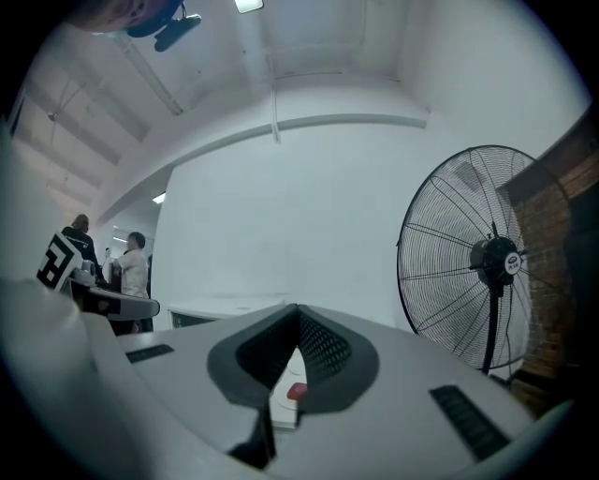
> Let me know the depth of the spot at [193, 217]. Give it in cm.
Maybe 77.8 centimeters.
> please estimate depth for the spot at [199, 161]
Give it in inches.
The depth is 36.1 inches.
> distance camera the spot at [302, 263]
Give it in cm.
Somewhere near 61.6 centimeters.
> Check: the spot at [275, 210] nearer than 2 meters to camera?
Yes
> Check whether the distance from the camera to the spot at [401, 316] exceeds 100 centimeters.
No
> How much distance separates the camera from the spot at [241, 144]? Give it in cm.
I'd estimate 87.9 centimeters.
